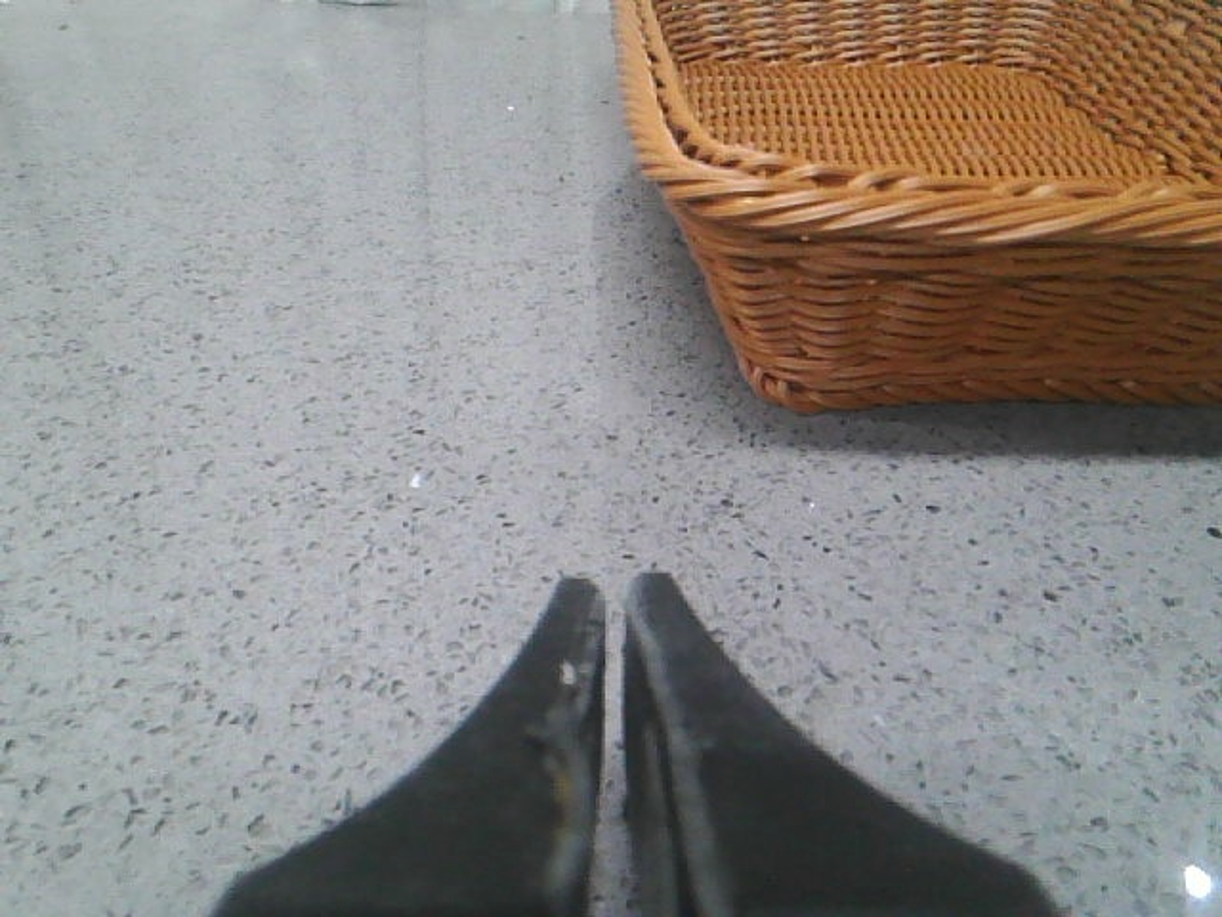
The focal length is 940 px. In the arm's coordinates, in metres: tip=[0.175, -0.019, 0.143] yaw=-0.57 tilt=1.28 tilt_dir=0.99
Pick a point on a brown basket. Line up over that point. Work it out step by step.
Brown basket: pixel (917, 251)
Spot straight below the gripper: (589, 859)
Offset right in the image ≈ 0.059 m
Offset up in the image ≈ 0.096 m
Image right, in the arm's axes = (cos(yaw), sin(yaw)) = (cos(-0.57), sin(-0.57)) = (0.842, -0.540)
Image up, in the arm's axes = (-sin(yaw), cos(yaw)) = (0.540, 0.842)
Move = offset right × image right + offset up × image up = 0.059 × (0.842, -0.540) + 0.096 × (0.540, 0.842) = (0.102, 0.049) m
Target = tip + move = (0.175, -0.019) + (0.102, 0.049) = (0.277, 0.030) m
Distance to move = √(0.102² + 0.049²) = 0.113 m
Lined up before moving (within 0.02 m)? 0.113 ≥ 0.02, so no
